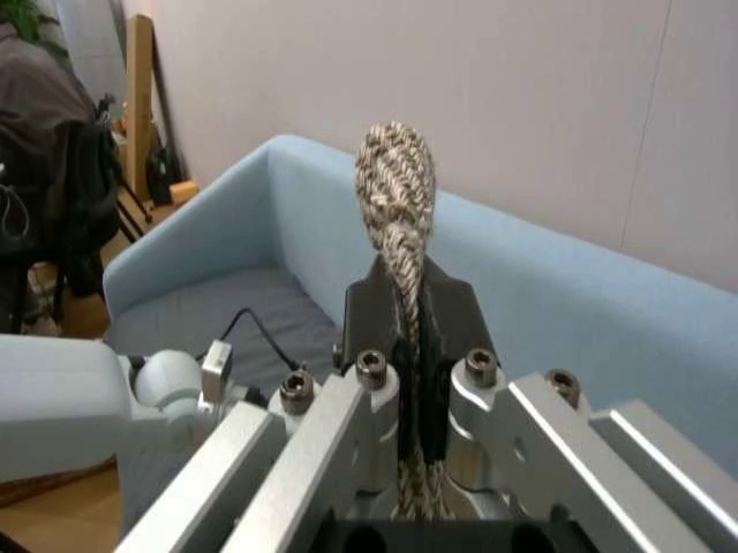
**Question:** What's the depth to the surface at (496, 37)?
A. 0.72 m B. 0.36 m
**Answer:** A

**Question:** Estimate how far from the lens the surface at (51, 225) is.
A. 1.54 m B. 2.59 m
**Answer:** A

**Question:** How far from the surface at (226, 273) is the surface at (496, 37)?
A. 1.09 m B. 1.53 m
**Answer:** A

